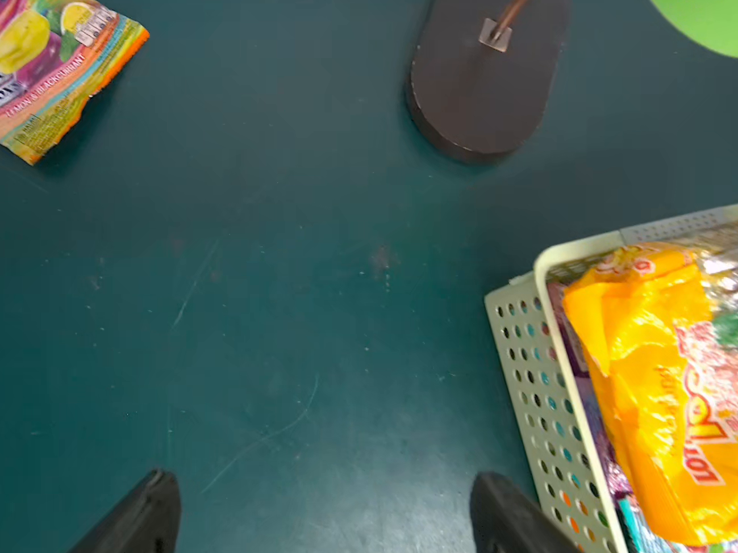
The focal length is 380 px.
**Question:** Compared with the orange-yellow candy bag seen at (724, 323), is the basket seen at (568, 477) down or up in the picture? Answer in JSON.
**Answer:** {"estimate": "down"}

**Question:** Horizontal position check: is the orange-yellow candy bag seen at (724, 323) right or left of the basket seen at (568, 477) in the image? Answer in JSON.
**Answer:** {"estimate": "right"}

